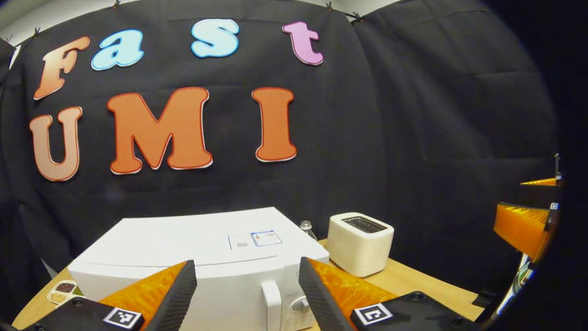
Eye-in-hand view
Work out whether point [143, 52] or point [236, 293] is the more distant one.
Point [143, 52].
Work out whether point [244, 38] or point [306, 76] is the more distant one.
Point [306, 76].
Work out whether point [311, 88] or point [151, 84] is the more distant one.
Point [311, 88].
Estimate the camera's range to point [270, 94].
0.726 m.
